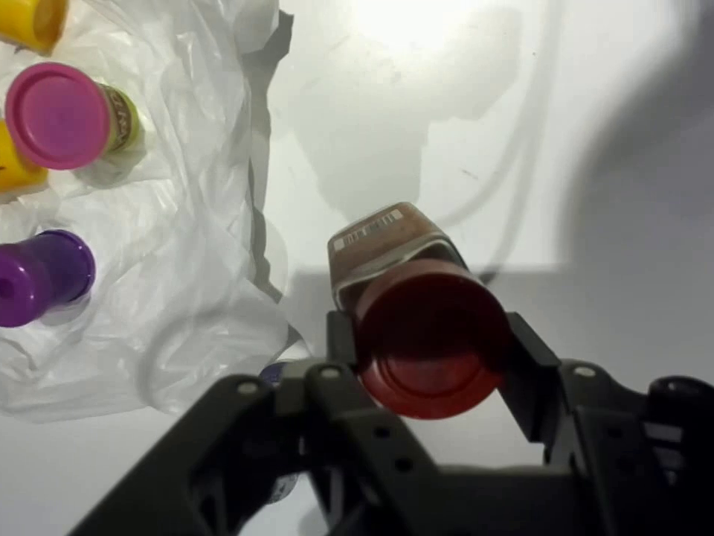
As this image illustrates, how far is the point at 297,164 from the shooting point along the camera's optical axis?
1.025 feet

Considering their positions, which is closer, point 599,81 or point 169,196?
point 599,81

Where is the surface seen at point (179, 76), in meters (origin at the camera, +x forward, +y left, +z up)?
(0.278, 0.092, 0.099)

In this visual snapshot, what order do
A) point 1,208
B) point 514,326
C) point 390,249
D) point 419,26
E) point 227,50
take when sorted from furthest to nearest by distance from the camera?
1. point 1,208
2. point 419,26
3. point 227,50
4. point 390,249
5. point 514,326

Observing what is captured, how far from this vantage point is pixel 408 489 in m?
0.082

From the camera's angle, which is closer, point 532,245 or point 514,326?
point 514,326

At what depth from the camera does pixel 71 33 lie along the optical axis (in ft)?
0.979

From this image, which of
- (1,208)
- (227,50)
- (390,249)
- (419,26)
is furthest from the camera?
(1,208)

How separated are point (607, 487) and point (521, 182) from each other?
0.785 ft

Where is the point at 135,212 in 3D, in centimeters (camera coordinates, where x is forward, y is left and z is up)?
(32.4, 13.4, 3.4)

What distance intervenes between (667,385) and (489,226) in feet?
0.635

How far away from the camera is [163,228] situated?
1.058 feet

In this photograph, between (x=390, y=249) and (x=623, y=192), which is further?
(x=623, y=192)

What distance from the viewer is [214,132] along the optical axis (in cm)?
27.7

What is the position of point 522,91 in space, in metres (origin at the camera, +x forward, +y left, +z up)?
(0.292, -0.086, 0.093)

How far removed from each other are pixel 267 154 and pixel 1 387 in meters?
0.216

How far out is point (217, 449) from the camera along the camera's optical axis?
0.317ft

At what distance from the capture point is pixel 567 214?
11.99 inches

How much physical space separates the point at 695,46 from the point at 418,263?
218 mm

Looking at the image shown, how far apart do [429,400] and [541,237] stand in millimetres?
183

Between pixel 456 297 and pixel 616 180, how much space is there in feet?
0.628

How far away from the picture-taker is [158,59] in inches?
11.49

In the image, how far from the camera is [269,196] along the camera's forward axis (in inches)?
12.53
